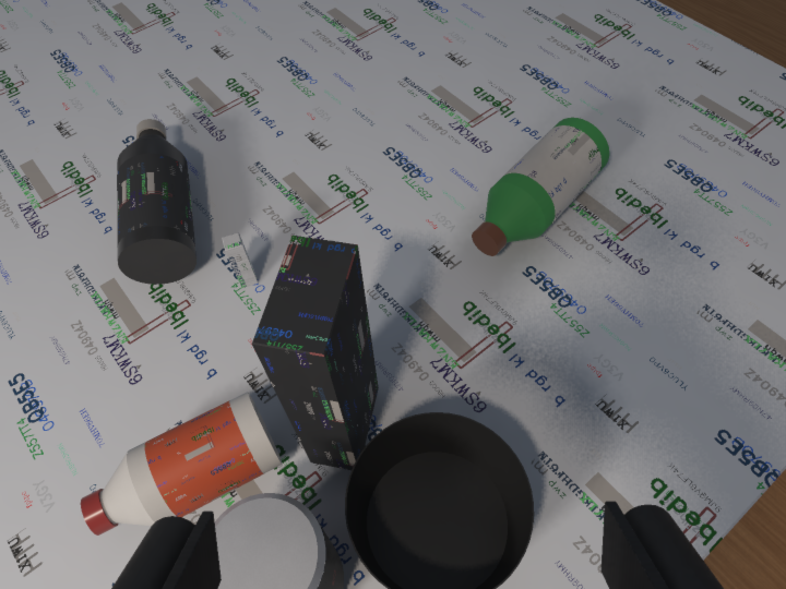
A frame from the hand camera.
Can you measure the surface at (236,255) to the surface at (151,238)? 7.4 cm
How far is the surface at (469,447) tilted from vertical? 10 degrees
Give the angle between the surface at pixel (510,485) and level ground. 80 degrees
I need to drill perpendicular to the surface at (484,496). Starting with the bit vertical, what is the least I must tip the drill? 0 degrees
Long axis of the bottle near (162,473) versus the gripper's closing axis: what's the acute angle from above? 28 degrees
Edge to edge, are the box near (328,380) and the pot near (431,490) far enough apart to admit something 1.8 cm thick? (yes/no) no
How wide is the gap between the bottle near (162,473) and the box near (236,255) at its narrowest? 12.7 cm
